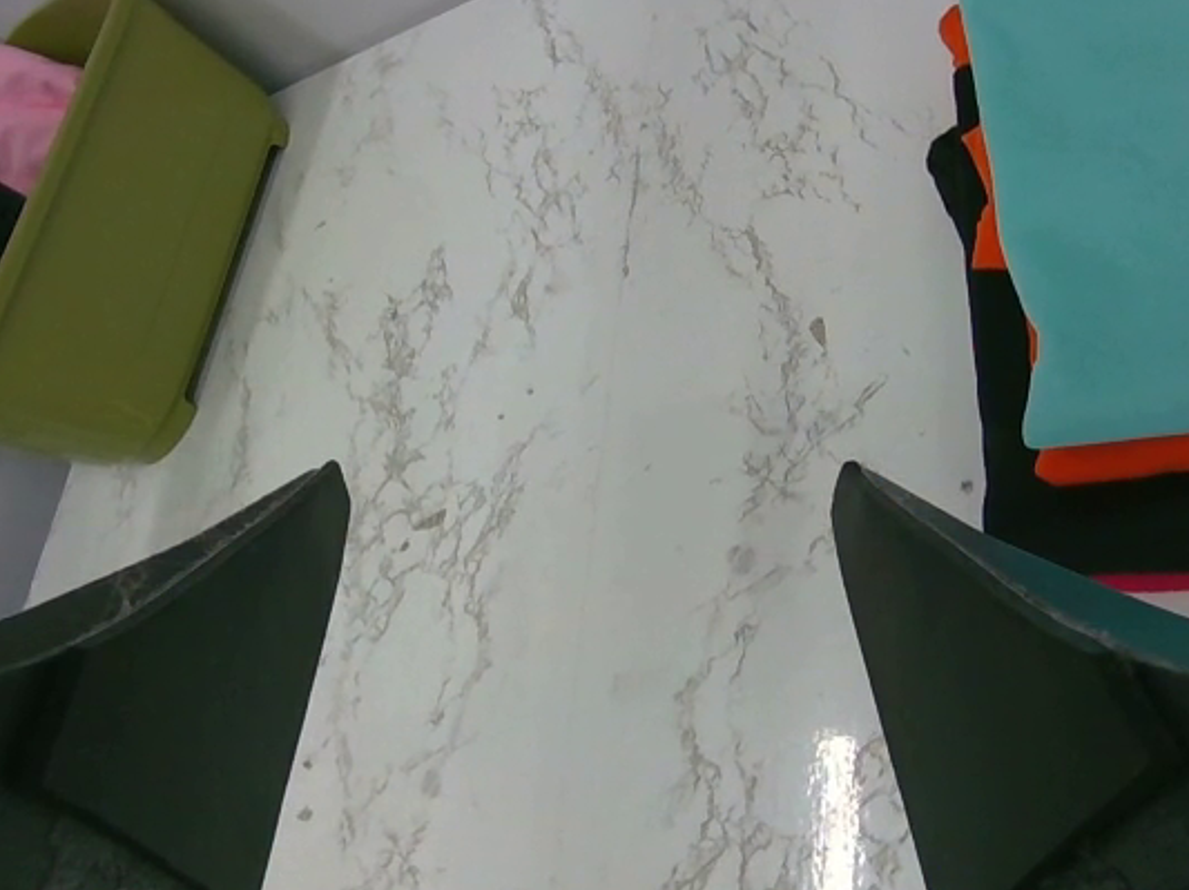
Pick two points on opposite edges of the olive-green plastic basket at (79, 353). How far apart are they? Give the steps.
True span ~ 33.4 cm
Edge pixels: (12, 442), (160, 7)
Span in pixels = sqrt((160 - 12)**2 + (442 - 7)**2) = 459 px
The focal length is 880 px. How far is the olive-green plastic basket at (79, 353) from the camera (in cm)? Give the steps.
Depth = focal length * true span / span in pixels = 880 * 33.4 / 459 = 64.0 cm
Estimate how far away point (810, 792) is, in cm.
32.2
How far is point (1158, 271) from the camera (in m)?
0.24
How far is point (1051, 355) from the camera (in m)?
0.24
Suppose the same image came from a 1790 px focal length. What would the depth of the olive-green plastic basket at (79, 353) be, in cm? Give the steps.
Depth = focal length * true span / span in pixels = 1790 * 33.4 / 459 = 130.3 cm
